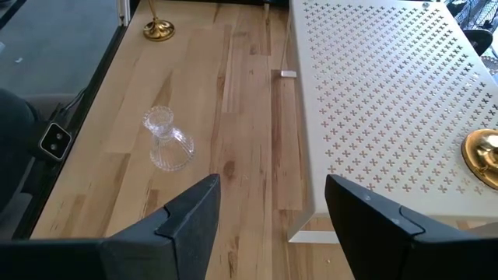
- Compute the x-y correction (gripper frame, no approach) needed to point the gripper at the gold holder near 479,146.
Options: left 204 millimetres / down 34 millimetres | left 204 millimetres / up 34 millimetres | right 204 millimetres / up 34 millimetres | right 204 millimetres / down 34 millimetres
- right 204 millimetres / down 34 millimetres
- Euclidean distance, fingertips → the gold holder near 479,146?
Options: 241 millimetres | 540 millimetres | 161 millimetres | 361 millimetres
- 241 millimetres
